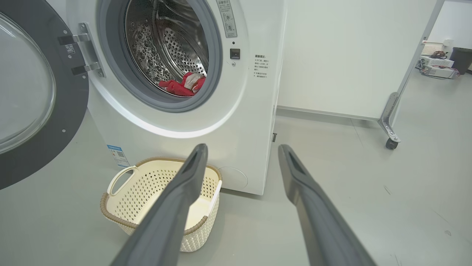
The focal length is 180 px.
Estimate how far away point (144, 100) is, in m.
0.492
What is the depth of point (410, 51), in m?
0.713
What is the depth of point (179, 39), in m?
0.701
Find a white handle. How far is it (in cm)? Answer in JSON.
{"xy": [133, 167], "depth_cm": 51.5}
